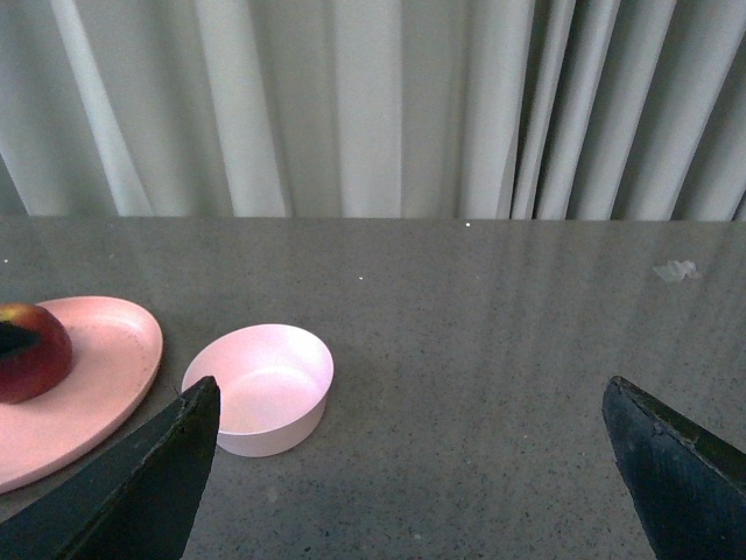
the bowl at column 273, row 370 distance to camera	43.5 centimeters.
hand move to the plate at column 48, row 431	Left 27.7 centimeters, down 22.5 centimeters, forward 19.2 centimeters.
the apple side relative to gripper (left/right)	Left.
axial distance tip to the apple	24.1 centimeters.
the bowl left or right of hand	Left.
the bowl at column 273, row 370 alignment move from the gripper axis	Left 10.3 centimeters, down 21.7 centimeters.
